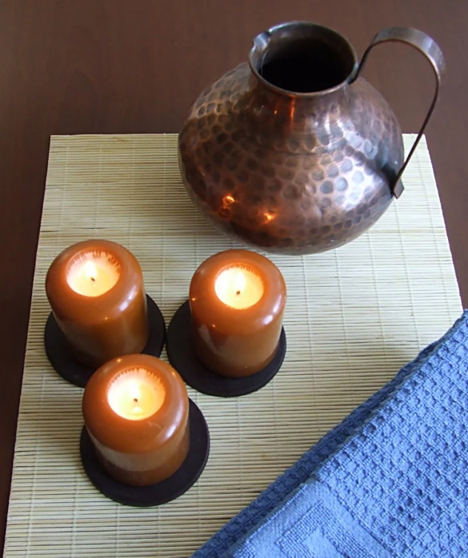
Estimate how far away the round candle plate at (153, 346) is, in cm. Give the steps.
Opposite edges: (46, 354), (165, 332)
True size ~ 9.9 cm
Apparent size = sqrt((165 - 46)**2 + (354 - 332)**2) = 121 px
Focal length ~ 610 px
Distance = focal length * true size / apparent size = 610 * 9.9 / 121 = 49.9 cm
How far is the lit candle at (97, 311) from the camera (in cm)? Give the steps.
Opposite edges: (96, 239), (97, 366)
True size ~ 9.1 cm
Apparent size = sqrt((97 - 96)**2 + (366 - 239)**2) = 127 px
Distance = focal length * true size / apparent size = 610 * 9.1 / 127 = 43.7 cm
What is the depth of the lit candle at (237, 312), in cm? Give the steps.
Opposite edges: (237, 249), (237, 377)
True size ~ 9.3 cm
Apparent size = 377 - 249 = 128 px
Distance = focal length * true size / apparent size = 610 * 9.3 / 128 = 44.3 cm
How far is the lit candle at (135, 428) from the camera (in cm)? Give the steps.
Opposite edges: (138, 353), (138, 485)
True size ~ 8.7 cm
Apparent size = 485 - 353 = 132 px
Distance = focal length * true size / apparent size = 610 * 8.7 / 132 = 40.2 cm
